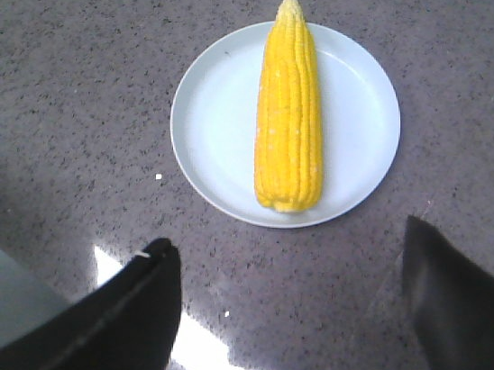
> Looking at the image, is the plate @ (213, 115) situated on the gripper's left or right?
left
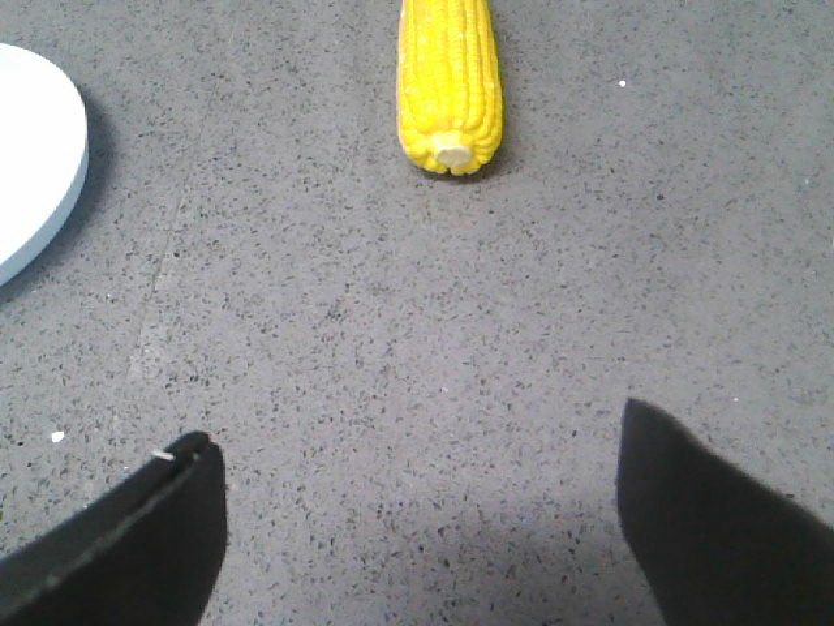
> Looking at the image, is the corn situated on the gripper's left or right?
right
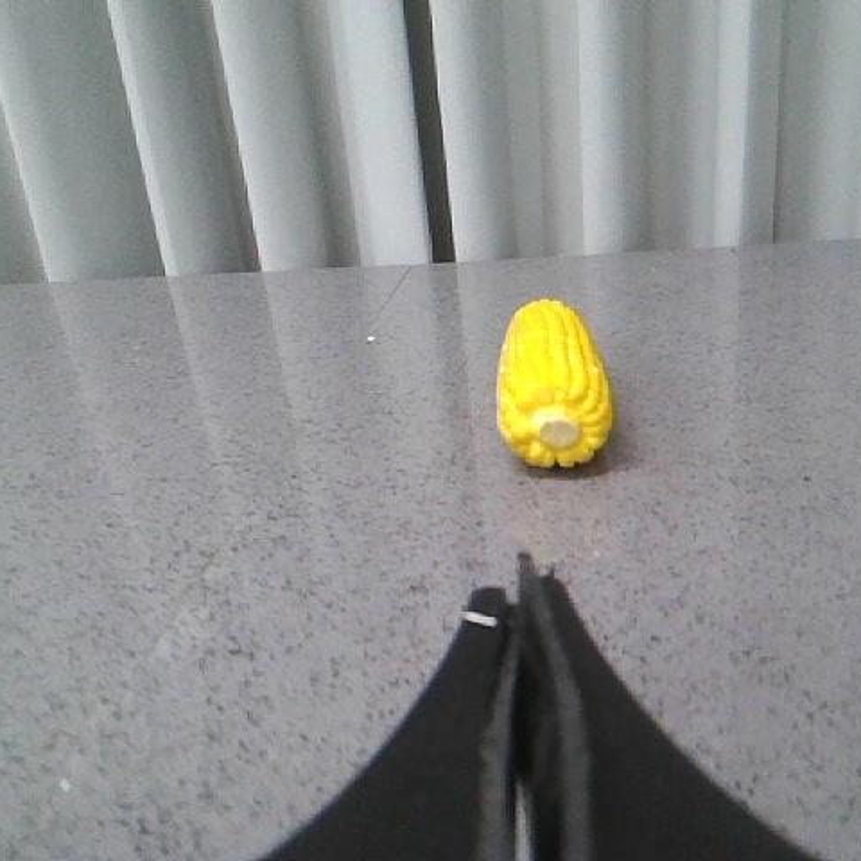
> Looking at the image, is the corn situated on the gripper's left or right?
right
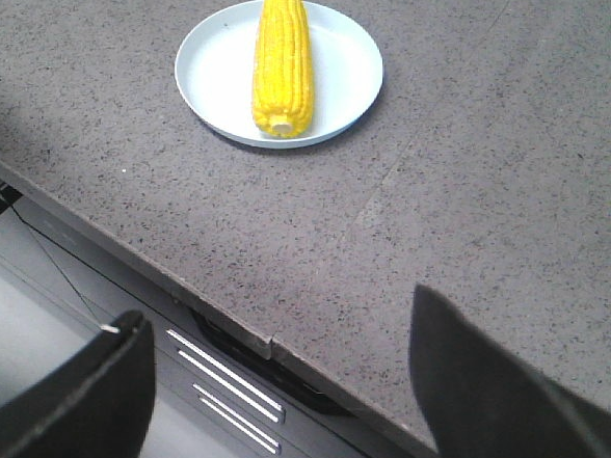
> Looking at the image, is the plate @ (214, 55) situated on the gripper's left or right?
left
